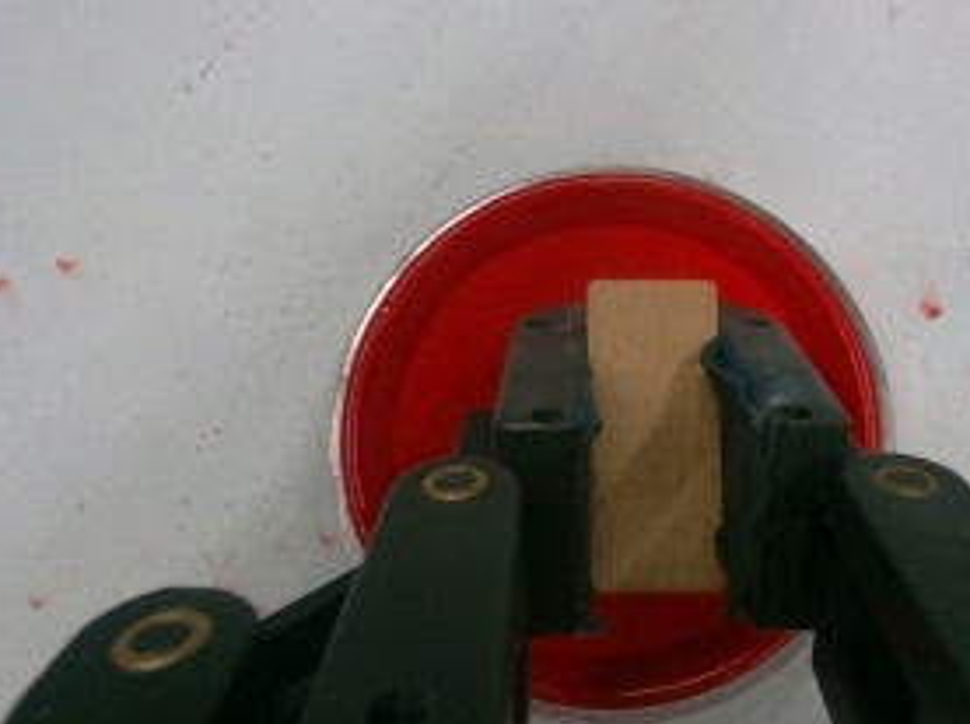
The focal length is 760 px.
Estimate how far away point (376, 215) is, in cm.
12.7
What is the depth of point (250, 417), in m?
0.123
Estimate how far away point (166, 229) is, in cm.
12.8
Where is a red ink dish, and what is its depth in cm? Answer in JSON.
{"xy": [579, 229], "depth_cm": 11.4}
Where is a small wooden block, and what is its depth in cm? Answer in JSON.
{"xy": [649, 316], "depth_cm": 9.7}
